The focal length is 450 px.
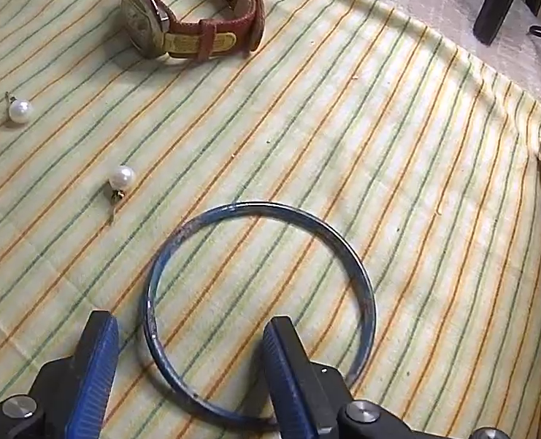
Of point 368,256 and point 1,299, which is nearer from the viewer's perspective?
point 1,299

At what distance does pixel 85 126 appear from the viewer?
14.4 centimetres

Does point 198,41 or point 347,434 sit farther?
point 198,41

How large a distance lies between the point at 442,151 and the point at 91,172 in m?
0.138

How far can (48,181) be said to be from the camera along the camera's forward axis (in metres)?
0.131

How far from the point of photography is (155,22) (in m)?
0.151

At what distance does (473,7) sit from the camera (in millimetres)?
257

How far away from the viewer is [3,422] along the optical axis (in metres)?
0.065

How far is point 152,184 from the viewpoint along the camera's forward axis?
5.52 inches

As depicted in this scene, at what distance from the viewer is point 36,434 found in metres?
0.068

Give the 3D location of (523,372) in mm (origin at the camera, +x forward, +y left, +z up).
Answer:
(144, -98, -57)

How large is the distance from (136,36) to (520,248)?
0.180 metres

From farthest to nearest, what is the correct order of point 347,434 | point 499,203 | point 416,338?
1. point 499,203
2. point 416,338
3. point 347,434

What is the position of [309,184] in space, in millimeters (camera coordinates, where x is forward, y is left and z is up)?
(155, -14, 12)

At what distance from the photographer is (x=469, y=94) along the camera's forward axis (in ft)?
0.652

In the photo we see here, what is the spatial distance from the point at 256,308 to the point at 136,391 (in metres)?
0.042

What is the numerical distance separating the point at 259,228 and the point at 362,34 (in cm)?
11.6
